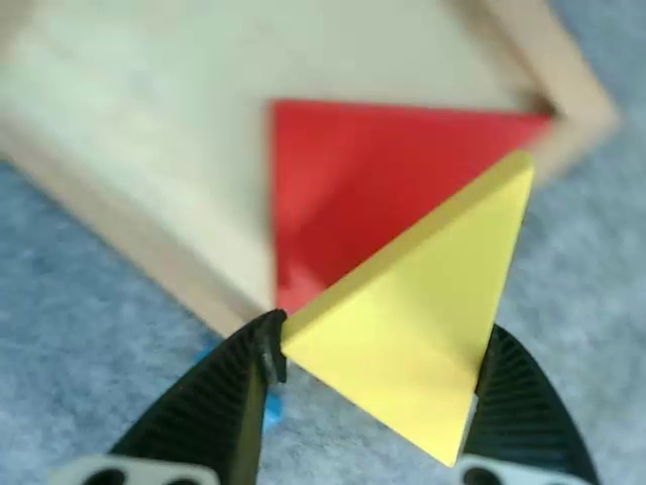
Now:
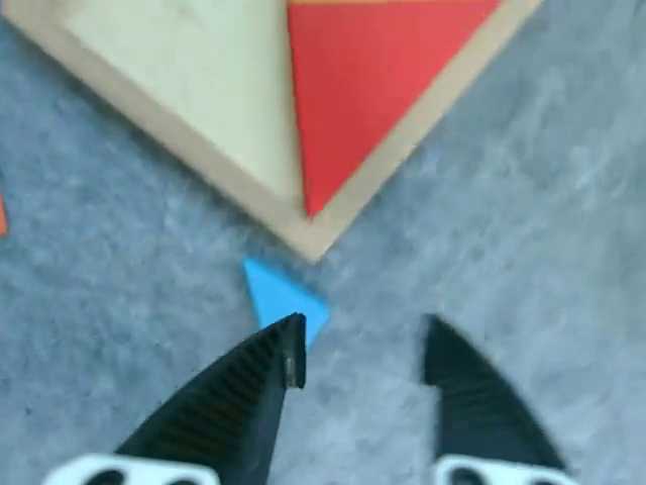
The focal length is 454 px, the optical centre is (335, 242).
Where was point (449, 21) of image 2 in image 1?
[462, 160]
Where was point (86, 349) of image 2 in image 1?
[49, 398]
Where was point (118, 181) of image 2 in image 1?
[75, 261]
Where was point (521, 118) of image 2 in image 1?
[528, 259]
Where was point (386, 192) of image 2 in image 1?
hidden
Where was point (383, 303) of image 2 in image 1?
[342, 404]
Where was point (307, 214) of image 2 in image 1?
hidden
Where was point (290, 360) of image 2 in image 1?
on the gripper
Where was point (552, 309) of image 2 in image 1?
hidden
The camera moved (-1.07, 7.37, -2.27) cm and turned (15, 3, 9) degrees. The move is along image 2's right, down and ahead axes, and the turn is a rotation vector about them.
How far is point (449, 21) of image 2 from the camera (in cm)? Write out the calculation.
Match in image 1: (462, 160)
Lens distortion: small
With the camera's turn undone = (462, 160) rotated by (-15, -3, -9) degrees = (430, 263)
Disparity in y = 263 - 21 = 242 px
Pixels from centre = 263 - 242 = 21 px
Depth = (focal length * move down - pixels from centre * move ahead) / disparity = (454 * 7.37 - 21 * (-2.27)) / 242 = (3345.98 - (-47.67)) / 242 = 3393.65 / 242 = 14.0 cm
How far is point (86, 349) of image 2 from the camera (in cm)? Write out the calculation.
Match in image 1: (49, 398)
Lens distortion: small
With the camera's turn undone = (49, 398) rotated by (-15, -3, -9) degrees = (9, 614)
Disparity in y = 614 - 349 = 265 px
Pixels from centre = 614 - 242 = 372 px
Depth = (focal length * move down - pixels from centre * move ahead) / disparity = (454 * 7.37 - 372 * (-2.27)) / 265 = (3345.98 - (-844.44)) / 265 = 4190.42 / 265 = 15.8 cm
